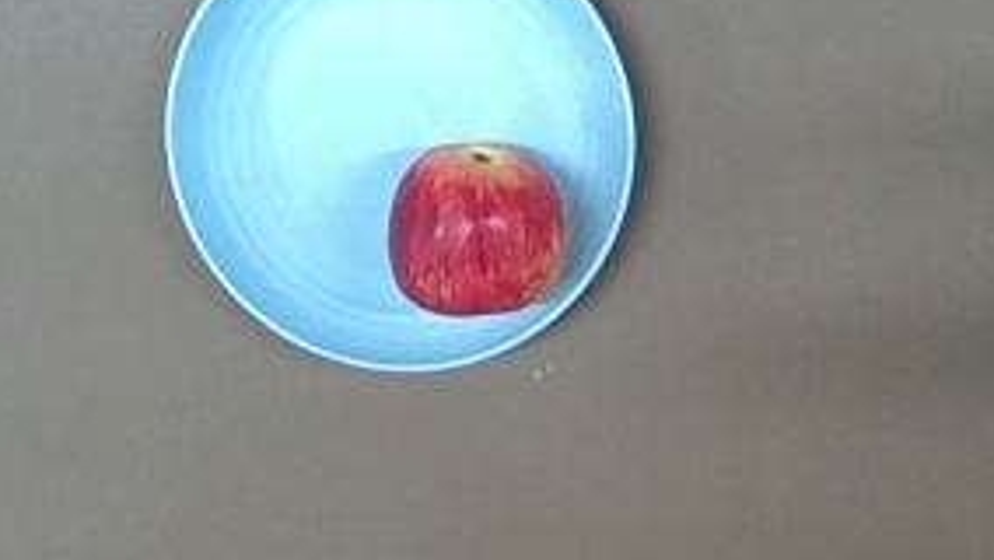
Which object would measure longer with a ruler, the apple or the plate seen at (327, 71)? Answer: The plate.
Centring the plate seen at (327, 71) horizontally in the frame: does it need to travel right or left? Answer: Right.
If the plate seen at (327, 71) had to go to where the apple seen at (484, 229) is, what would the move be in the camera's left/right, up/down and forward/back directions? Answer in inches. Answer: 2.9 in right, 2.8 in down and 1.9 in back.
